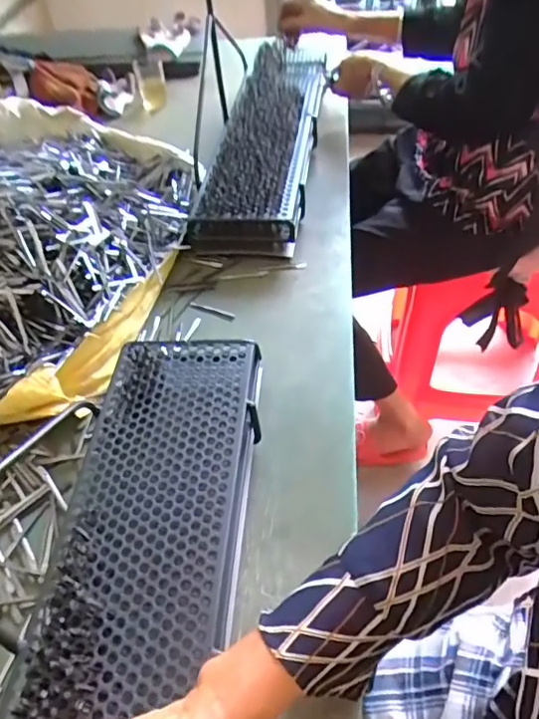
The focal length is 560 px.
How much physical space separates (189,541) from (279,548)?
10.3 centimetres

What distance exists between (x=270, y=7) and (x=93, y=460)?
2497 millimetres

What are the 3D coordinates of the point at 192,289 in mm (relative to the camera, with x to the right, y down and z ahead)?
(-107, -97, 776)

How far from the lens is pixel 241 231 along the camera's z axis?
2.606 feet

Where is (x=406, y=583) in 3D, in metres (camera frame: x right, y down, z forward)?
(0.084, 0.137, 0.341)

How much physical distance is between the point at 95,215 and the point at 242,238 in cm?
20.2

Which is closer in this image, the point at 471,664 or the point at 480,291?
the point at 471,664

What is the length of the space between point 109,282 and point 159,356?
5.99 inches

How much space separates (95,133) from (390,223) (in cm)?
57.8

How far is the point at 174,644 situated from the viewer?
0.40 meters

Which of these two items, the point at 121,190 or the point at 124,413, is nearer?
the point at 124,413

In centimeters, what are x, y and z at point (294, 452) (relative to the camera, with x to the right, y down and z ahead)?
(2.6, 9.7, 58.1)

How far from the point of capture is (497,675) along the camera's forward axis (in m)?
0.43

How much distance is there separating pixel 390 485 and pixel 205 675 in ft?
3.14

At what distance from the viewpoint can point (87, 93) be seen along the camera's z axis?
1.25 m

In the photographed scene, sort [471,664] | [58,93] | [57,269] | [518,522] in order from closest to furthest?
[518,522] → [471,664] → [57,269] → [58,93]

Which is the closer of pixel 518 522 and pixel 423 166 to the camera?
pixel 518 522

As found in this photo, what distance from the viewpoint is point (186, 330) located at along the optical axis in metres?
0.73

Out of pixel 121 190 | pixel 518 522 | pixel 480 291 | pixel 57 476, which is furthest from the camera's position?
pixel 480 291

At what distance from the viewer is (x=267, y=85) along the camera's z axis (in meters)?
1.06

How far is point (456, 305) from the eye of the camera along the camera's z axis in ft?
3.37

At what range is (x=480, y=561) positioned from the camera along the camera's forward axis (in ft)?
1.16

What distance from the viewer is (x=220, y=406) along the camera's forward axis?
54.3 centimetres
